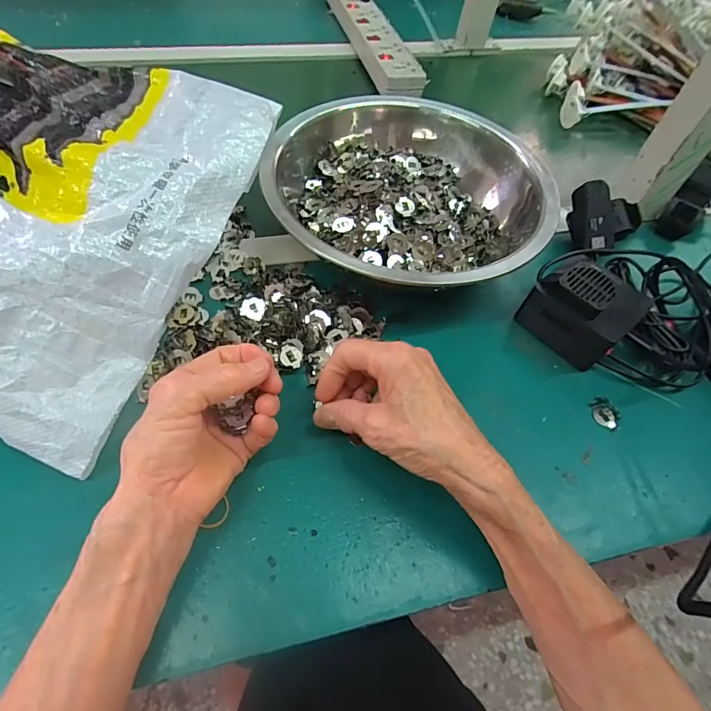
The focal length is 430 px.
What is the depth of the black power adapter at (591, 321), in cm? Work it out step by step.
Endpoints: (539, 277), (619, 340)
Physical size: about 8.7 cm
Size in the image = sqrt((619 - 539)^2 + (340 - 277)^2) = 102 px
Depth = focal length * physical size / size in the image = 430 * 8.7 / 102 = 36.7 cm
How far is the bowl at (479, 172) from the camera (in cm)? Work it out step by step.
Endpoints: (258, 172), (560, 215)
Physical size: about 29.5 cm
Size in the image = sqrt((560 - 258)^2 + (215 - 172)^2) = 305 px
Depth = focal length * physical size / size in the image = 430 * 29.5 / 305 = 41.6 cm
